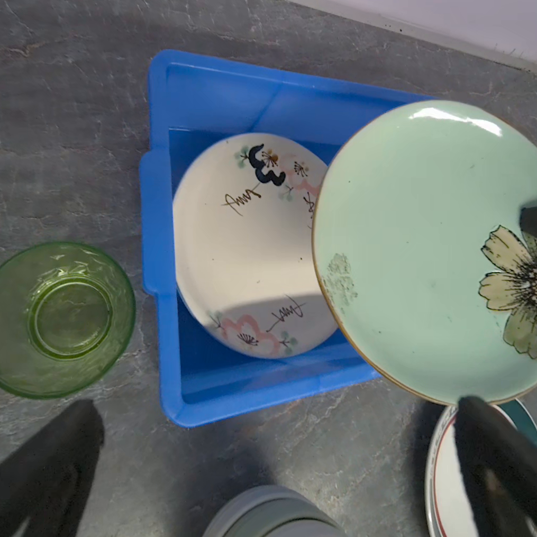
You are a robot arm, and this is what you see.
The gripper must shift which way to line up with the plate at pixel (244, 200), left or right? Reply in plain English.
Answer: The plate at pixel (244, 200)? left.
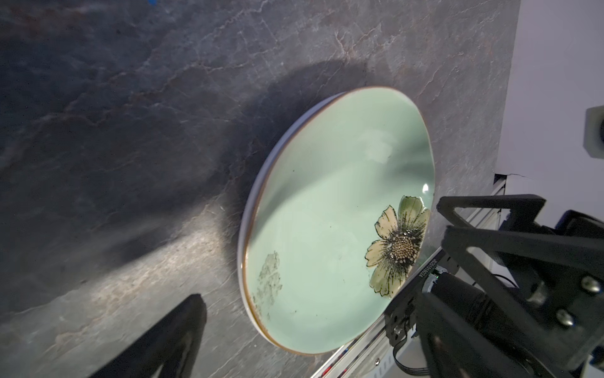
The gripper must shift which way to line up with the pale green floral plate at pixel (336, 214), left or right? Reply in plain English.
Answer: The pale green floral plate? right.
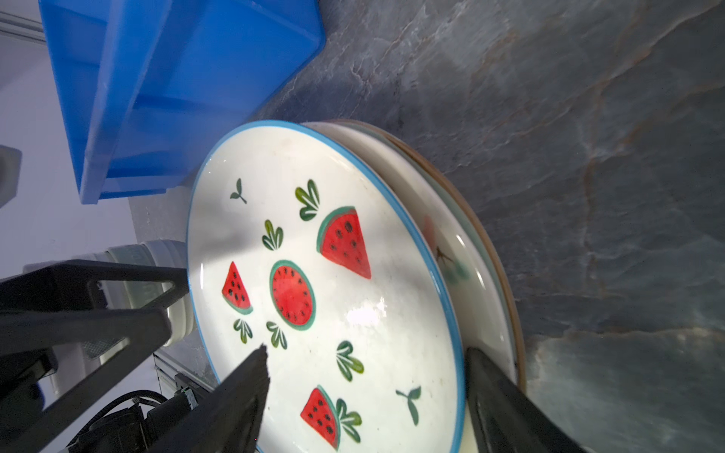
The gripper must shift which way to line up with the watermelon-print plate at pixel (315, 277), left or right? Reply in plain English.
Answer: The watermelon-print plate at pixel (315, 277)? left.
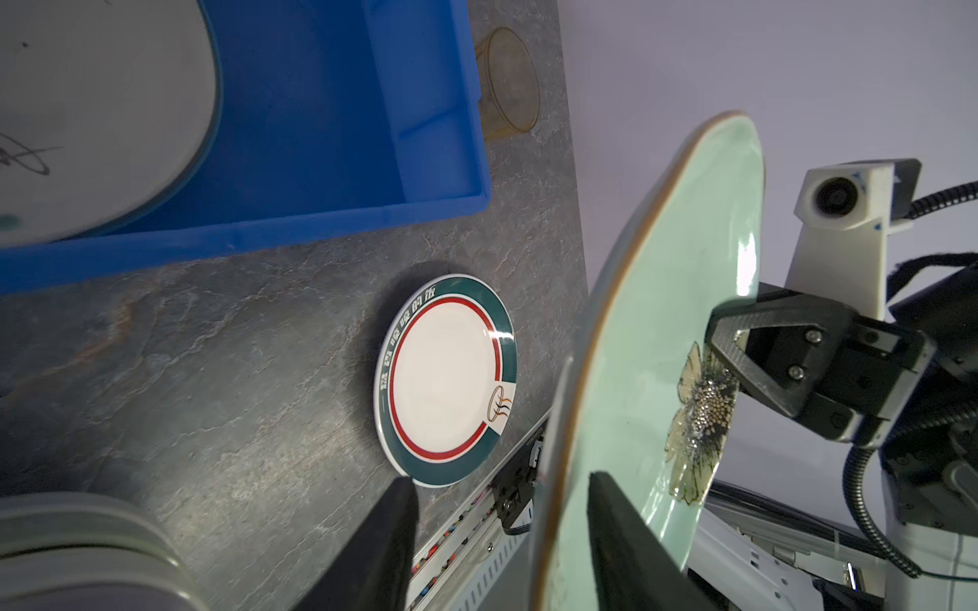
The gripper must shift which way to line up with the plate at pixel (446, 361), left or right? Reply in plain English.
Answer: The plate at pixel (446, 361)? left.
